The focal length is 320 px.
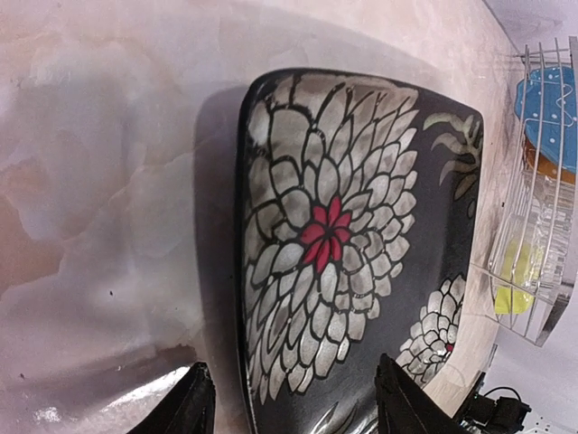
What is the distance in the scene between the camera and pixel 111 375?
81mm

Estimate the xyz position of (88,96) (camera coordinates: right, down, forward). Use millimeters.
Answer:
(-52, -31, 66)

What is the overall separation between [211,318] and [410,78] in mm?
159

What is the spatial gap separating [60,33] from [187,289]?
83 millimetres

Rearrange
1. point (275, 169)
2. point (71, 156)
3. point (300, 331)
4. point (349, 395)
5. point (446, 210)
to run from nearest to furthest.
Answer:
point (71, 156) → point (275, 169) → point (300, 331) → point (349, 395) → point (446, 210)

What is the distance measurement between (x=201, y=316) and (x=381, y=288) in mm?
96

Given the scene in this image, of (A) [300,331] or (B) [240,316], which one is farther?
(A) [300,331]

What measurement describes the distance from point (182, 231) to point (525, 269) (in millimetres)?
328

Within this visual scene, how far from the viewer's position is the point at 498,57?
304 millimetres

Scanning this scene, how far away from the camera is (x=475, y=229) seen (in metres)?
0.293

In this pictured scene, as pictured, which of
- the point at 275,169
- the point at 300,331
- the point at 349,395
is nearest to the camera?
the point at 275,169

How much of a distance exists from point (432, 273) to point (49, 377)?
0.212 metres

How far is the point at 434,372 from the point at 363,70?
0.697ft

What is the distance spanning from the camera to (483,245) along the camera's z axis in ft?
1.081

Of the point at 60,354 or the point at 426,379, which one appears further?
the point at 426,379

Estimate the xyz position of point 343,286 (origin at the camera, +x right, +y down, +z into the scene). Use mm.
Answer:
(23, 29, 135)

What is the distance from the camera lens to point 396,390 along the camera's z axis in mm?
74

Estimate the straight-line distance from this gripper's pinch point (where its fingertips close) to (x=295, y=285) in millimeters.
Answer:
32

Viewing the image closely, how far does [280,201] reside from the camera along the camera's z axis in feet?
0.312

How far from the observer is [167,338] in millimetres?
93

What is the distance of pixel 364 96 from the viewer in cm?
9.9

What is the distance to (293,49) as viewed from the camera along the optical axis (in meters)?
0.106

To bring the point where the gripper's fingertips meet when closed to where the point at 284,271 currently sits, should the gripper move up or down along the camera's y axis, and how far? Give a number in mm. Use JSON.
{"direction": "up", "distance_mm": 33}

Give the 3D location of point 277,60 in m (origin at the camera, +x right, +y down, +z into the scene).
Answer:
(-0.004, -0.055, 0.102)

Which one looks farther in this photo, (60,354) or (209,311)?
(209,311)

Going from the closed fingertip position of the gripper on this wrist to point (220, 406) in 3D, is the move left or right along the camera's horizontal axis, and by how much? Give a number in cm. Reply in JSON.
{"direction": "left", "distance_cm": 2.9}

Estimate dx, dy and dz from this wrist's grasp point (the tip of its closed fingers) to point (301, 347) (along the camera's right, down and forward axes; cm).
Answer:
(0.3, 0.2, 2.7)
